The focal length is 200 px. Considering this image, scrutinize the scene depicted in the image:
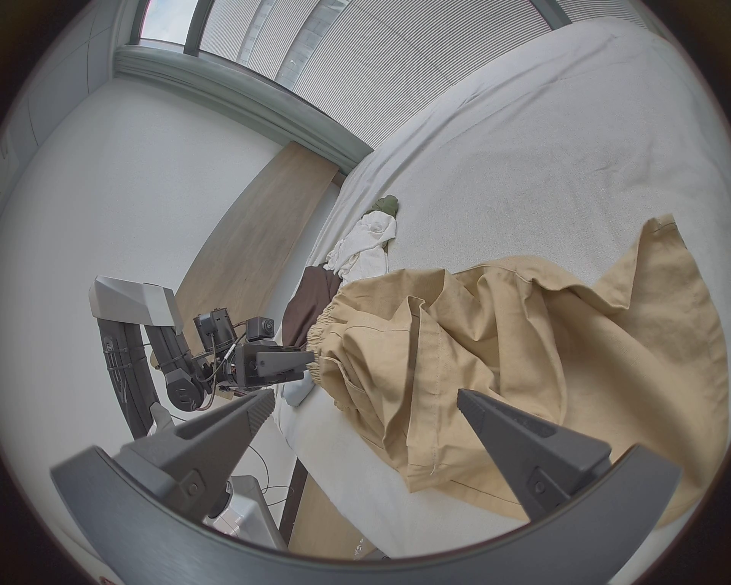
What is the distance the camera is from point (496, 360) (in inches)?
5.84

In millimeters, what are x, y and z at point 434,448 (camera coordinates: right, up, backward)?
(48, -105, -108)

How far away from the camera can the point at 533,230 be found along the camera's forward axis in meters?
0.170

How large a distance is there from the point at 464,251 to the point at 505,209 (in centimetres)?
8.0

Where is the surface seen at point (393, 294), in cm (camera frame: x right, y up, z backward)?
(4.0, -0.3, -26.5)

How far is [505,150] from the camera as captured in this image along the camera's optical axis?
234mm

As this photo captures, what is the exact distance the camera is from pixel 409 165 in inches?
19.74

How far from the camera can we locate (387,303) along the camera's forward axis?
0.874 ft

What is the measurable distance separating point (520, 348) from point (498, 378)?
0.124 feet

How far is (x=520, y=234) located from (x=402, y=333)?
17.9 cm

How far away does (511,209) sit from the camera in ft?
0.663

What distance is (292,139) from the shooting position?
3.493ft

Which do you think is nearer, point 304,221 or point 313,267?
point 313,267

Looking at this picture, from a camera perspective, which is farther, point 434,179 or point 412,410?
point 434,179

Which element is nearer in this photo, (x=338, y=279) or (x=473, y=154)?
(x=473, y=154)

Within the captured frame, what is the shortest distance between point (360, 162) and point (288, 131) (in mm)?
519

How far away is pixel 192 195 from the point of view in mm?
749

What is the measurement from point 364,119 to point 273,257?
3.292 feet

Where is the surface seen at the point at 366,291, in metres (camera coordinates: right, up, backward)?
(0.003, 0.003, -0.282)

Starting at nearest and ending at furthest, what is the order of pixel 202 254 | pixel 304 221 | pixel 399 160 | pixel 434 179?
pixel 434 179 → pixel 399 160 → pixel 202 254 → pixel 304 221

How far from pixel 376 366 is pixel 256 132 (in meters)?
1.637

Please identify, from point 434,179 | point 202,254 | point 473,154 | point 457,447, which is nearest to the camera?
point 457,447

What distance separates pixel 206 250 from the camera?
0.732 m
